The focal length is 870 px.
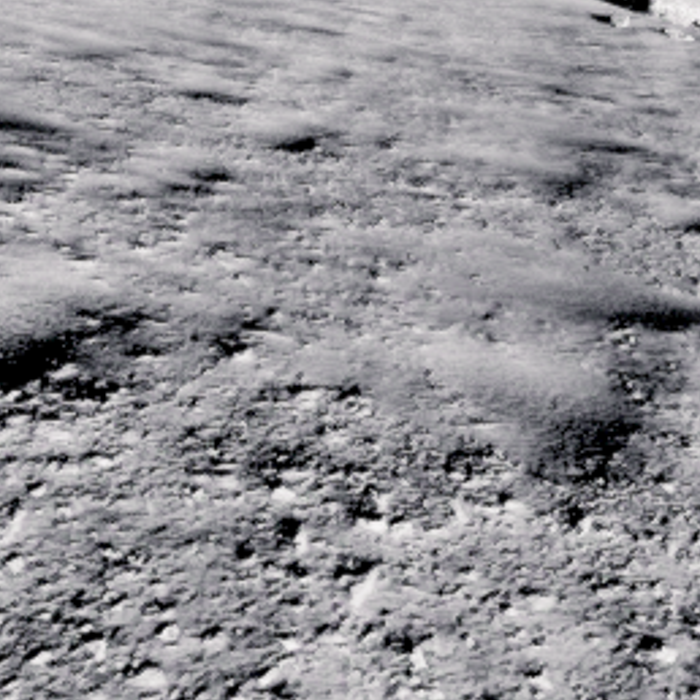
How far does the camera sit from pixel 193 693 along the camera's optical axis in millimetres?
1912

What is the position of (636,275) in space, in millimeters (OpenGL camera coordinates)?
(1789, 462, -5600)

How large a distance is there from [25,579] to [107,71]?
5.89m

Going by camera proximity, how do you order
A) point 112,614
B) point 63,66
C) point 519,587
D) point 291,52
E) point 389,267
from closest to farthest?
point 112,614, point 519,587, point 389,267, point 63,66, point 291,52

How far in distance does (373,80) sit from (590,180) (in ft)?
9.53

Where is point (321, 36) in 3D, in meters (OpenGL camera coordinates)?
(-0.37, 3.76, -10.61)

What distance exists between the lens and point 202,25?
9.48 metres

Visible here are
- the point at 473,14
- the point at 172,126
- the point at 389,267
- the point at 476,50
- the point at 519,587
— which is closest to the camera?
the point at 519,587

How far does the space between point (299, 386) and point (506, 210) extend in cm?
351

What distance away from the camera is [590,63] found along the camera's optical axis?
1261 centimetres

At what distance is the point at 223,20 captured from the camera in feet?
32.8

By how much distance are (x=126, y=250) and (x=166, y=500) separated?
190 centimetres

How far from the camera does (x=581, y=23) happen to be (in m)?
15.2

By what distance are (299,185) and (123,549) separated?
392cm

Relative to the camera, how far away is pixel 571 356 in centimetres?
417

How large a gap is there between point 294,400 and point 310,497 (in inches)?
23.0

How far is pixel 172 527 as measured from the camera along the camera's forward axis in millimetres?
2414

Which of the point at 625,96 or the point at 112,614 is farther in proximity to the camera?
the point at 625,96

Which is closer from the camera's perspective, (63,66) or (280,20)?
(63,66)

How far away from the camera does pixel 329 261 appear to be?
4.63 m

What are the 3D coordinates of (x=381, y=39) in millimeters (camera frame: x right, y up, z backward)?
(372, 4004, -11432)

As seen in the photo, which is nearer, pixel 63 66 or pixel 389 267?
pixel 389 267

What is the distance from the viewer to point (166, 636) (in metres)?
2.04
